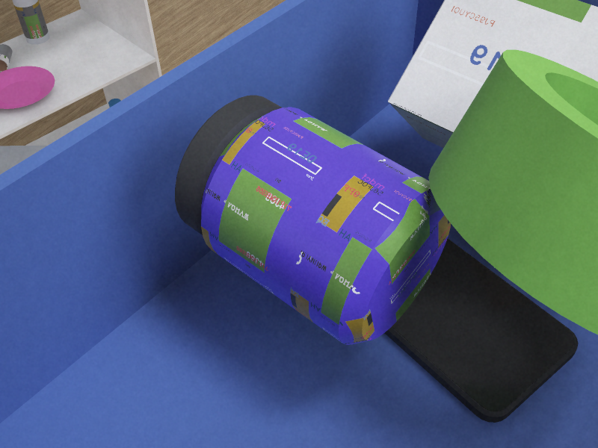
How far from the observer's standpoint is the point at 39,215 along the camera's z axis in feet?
0.939

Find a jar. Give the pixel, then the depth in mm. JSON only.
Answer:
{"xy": [312, 216], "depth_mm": 246}

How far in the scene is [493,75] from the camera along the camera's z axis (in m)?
0.228

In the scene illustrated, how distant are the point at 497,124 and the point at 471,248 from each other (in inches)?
7.44

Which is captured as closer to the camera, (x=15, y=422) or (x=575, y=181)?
(x=575, y=181)

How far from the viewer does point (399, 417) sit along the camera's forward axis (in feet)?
1.063

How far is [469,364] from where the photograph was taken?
33.3 centimetres

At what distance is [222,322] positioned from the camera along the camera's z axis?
0.363 metres

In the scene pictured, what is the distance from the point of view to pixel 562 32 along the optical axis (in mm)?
308

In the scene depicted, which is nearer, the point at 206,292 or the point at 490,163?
the point at 490,163

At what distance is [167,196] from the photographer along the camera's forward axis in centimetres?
34.4

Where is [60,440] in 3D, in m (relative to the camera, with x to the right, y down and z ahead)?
(-0.109, 0.099, 0.320)

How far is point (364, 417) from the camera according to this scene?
12.78 inches

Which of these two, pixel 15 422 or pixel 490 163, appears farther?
pixel 15 422

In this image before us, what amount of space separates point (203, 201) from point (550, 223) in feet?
0.425

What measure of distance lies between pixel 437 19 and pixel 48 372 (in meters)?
0.252

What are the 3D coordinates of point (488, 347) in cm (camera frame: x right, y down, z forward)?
(9.2, 6.0, 33.9)

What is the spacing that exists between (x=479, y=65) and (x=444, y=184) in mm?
113
